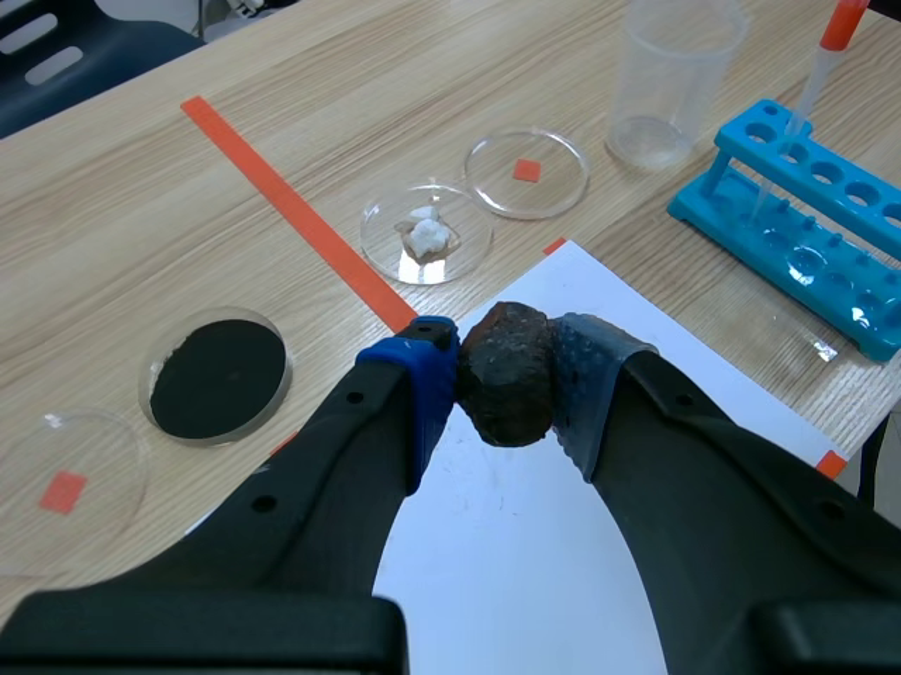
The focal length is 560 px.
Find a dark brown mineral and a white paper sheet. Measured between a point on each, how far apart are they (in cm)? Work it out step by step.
Dark brown mineral: pixel (504, 366), depth ≈ 12.0 cm
White paper sheet: pixel (508, 568), depth ≈ 28.0 cm
Offset in the image plane ≈ 11.0 cm
Depth offset = 28.0 - 12.0 = 16.0 cm
Distance = √(offset in the image plane² + depth offset²) = √(11.0² + 16.0²) = 19.4 cm
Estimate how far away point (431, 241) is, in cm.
37.4
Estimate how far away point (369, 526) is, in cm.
10.1
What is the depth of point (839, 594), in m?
0.061
